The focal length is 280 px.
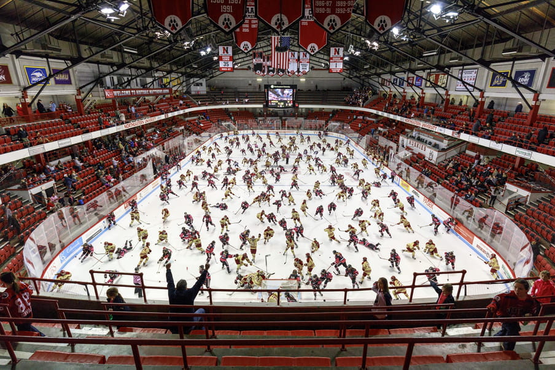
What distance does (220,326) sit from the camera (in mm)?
5137

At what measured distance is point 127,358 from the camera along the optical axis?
3.38m

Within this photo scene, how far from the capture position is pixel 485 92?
68.0 feet

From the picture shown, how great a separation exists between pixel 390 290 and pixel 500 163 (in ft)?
48.7

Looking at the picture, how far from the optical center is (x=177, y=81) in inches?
1598

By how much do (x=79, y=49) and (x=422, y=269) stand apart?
20.7m

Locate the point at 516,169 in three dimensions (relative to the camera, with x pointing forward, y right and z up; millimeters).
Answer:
(16812, 14186, 913)

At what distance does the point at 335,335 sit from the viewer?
4883mm

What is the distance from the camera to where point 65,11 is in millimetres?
14297

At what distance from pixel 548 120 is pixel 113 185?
86.4 feet

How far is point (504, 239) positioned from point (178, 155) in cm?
2310

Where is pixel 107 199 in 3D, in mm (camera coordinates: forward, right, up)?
(13820, -8330, -720)

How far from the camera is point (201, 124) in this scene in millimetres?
39594

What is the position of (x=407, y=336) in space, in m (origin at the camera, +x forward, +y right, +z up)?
(4.24, 1.95, -2.27)

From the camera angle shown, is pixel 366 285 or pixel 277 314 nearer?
pixel 277 314

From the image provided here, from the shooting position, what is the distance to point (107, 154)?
20.5 m

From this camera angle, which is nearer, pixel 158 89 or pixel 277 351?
pixel 277 351

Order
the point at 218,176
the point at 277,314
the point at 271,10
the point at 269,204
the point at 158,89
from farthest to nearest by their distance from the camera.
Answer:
the point at 158,89 > the point at 218,176 > the point at 269,204 > the point at 271,10 > the point at 277,314

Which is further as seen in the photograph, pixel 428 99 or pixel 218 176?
pixel 428 99

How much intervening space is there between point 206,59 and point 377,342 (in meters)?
42.8

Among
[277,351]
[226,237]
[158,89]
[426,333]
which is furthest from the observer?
[158,89]

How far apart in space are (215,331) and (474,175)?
18.5 m

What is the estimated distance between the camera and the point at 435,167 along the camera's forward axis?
2055 centimetres
